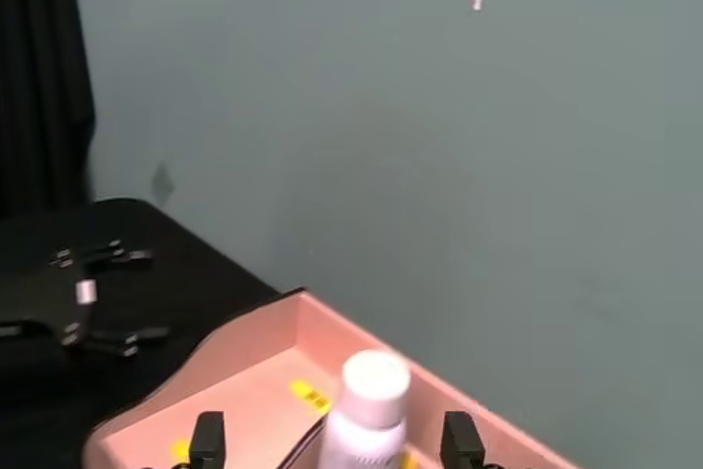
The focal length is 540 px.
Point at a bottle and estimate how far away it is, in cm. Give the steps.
Location: (365, 425)
Endpoints: (324, 434), (402, 450)
Span in pixels = sqrt((402 - 324)^2 + (450 - 434)^2) = 80 px
Actual span: about 4.2 cm
Depth = focal length * actual span / span in pixels = 540 * 4.2 / 80 = 28.4 cm
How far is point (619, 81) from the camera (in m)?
0.369
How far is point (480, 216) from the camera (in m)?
0.473
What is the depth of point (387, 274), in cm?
56.8
